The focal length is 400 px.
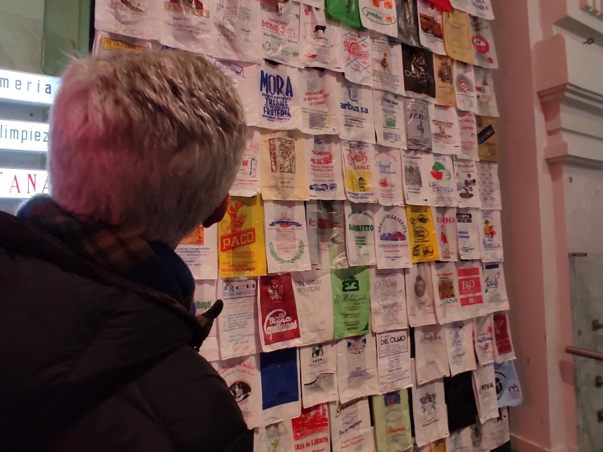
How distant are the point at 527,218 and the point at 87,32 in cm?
212

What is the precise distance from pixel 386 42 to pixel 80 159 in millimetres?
1541

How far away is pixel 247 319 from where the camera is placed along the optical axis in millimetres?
1361

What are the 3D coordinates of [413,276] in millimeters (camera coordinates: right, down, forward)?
(490, 223, 1763)

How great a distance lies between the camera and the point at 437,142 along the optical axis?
6.14 ft

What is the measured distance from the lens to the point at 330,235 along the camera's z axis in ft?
5.12

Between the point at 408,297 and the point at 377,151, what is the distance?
64 cm

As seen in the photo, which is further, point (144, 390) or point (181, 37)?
point (181, 37)

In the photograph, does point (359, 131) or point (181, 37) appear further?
point (359, 131)

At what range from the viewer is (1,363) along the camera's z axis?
1.28ft

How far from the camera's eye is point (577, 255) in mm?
2024

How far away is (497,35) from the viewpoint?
7.37ft

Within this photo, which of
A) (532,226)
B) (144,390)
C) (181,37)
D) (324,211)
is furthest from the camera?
(532,226)

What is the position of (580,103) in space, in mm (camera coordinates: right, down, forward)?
(1457, -639, 2092)

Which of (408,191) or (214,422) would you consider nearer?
(214,422)

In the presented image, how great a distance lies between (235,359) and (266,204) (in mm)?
530

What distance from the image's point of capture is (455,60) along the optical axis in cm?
194

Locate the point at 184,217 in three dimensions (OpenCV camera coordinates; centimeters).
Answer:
(-17, -1, 60)

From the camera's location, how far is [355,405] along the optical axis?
1.57 metres

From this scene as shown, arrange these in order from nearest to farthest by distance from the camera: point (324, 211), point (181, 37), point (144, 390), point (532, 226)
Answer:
point (144, 390) → point (181, 37) → point (324, 211) → point (532, 226)

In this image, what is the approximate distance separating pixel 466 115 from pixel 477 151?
0.18m

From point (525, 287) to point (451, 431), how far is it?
0.82 meters

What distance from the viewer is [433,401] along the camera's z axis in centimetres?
179
